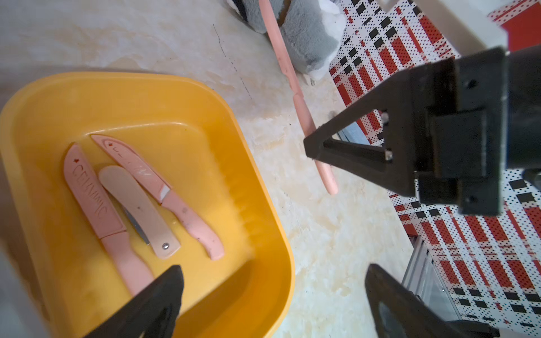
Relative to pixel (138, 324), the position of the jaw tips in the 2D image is higher.
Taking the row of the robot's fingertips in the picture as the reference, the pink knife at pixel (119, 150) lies above it.
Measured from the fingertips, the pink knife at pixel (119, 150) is 19.6 centimeters away.
